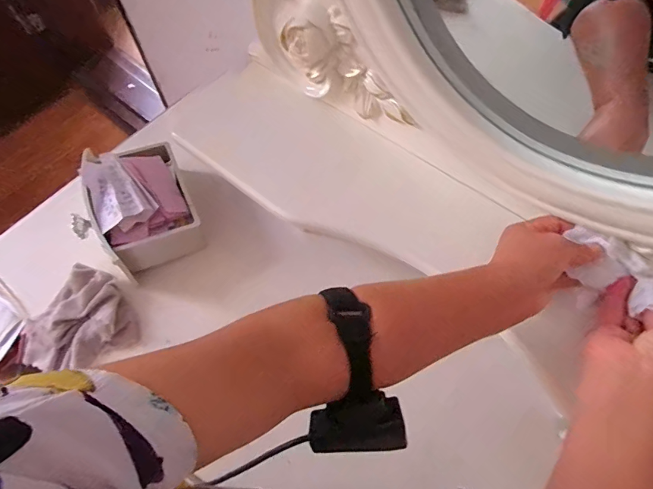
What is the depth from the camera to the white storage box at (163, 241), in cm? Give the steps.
Opposite edges: (89, 148), (140, 271)
True size parallel to the image plane ≈ 16.7 cm
Apparent size = √((140 − 89)² + (271 − 148)²) = 133 px
Focal length ≈ 400 px
Distance from the camera = focal length × true size / apparent size = 400 × 16.7 / 133 = 50.2 cm
